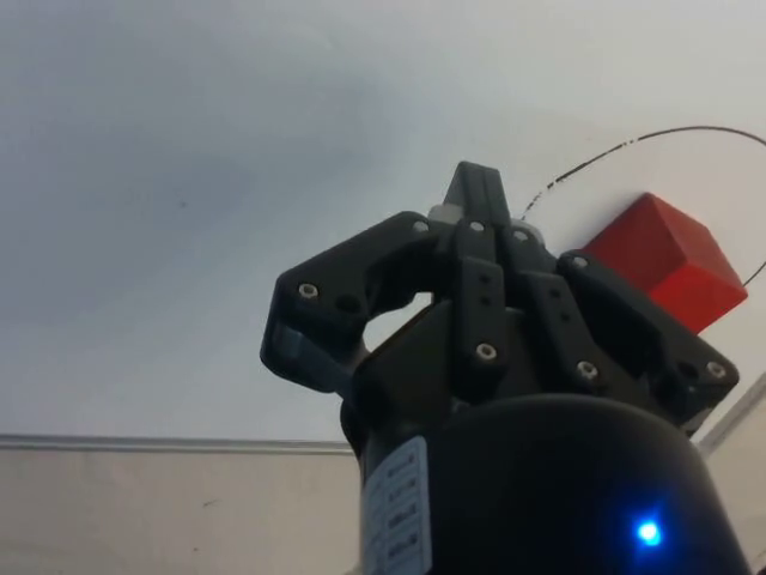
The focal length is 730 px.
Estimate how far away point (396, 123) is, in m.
0.323
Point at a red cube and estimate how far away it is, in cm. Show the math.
Pixel: (655, 246)
Opposite edges: (617, 218), (735, 306)
Size in the image = √((735 − 617)² + (306 − 218)²) = 147 px
Physical size ≈ 7.2 cm
Distance from the camera = focal length × physical size ÷ size in the image = 730 × 7.2 ÷ 147 = 35.8 cm
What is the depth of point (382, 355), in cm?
14.1
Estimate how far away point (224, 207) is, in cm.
34.5
